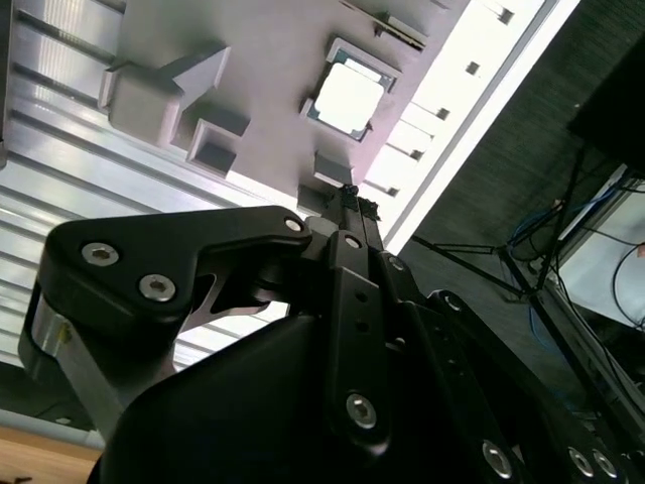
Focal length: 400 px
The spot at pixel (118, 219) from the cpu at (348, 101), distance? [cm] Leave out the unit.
24.8
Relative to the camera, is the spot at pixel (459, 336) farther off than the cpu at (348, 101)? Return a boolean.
False
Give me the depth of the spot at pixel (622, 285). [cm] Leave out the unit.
130.4
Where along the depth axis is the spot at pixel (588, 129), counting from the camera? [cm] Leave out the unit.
113.6
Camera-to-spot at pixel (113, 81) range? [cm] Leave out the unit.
27.8
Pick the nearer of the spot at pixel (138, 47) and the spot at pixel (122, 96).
spot at pixel (122, 96)
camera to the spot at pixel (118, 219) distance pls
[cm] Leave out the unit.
8.3
